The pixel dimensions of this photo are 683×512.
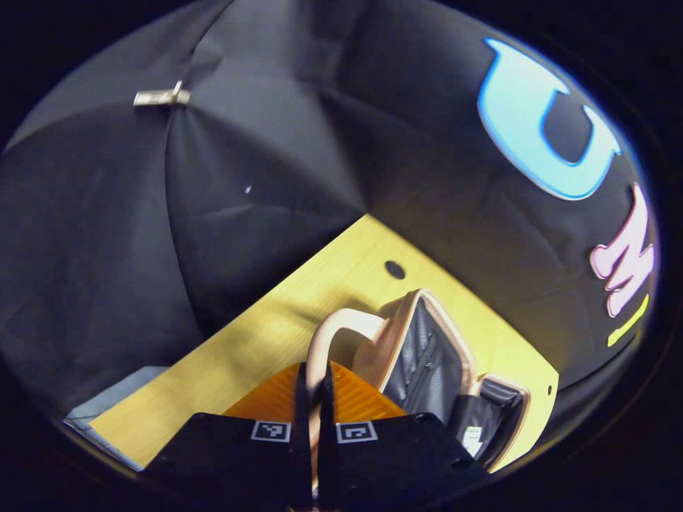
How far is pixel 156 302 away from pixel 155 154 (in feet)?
1.33

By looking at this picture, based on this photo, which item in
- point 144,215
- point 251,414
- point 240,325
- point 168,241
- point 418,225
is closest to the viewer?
point 251,414

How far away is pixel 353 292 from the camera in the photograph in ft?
1.29

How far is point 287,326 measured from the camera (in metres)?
0.30

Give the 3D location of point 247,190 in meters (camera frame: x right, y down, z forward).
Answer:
(-0.205, -0.169, 0.458)

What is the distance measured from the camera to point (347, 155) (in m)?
0.46

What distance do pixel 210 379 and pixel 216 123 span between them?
473 millimetres

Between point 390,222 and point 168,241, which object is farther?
point 390,222

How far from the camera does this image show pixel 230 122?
32.4 cm

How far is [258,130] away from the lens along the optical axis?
0.36 metres

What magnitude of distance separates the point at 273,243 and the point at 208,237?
0.573 ft

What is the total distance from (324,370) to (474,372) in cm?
30.3

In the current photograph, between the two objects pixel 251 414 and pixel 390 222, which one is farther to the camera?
pixel 390 222

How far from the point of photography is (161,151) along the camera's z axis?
27.8 centimetres

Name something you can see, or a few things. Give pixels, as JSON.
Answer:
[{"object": "lid", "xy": [430, 355]}]

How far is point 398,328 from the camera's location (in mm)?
198

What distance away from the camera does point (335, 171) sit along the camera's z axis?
48.4 cm

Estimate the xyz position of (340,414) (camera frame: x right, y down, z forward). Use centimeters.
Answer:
(0.2, 7.8, 7.6)
